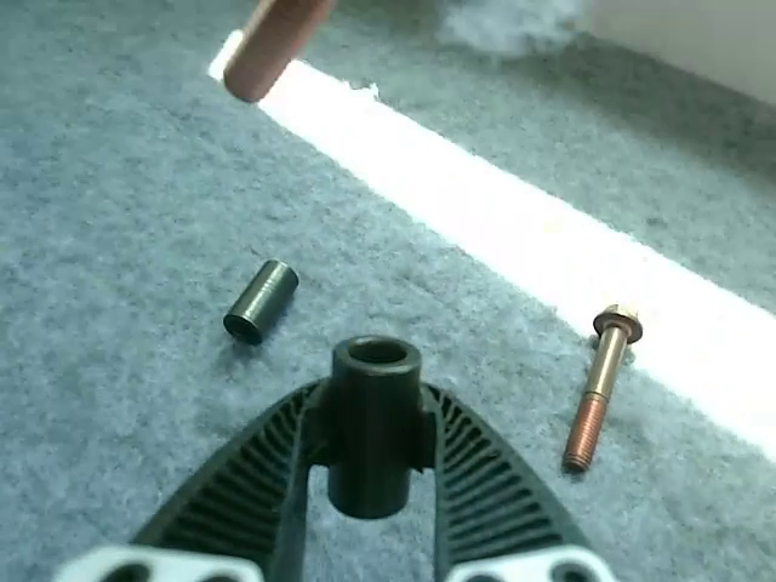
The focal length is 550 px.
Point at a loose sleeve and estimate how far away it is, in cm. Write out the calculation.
Location: (261, 302)
Opposite edges: (236, 337), (289, 266)
Span in pixels = √((289 − 236)² + (337 − 266)²) = 89 px
Real span ≈ 3.7 cm
Depth = focal length × real span / span in pixels = 550 × 3.7 / 89 = 22.9 cm
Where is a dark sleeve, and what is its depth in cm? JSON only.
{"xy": [374, 443], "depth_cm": 11.3}
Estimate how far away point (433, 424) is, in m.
0.113
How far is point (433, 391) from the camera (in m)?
0.123
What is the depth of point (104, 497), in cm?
18.5
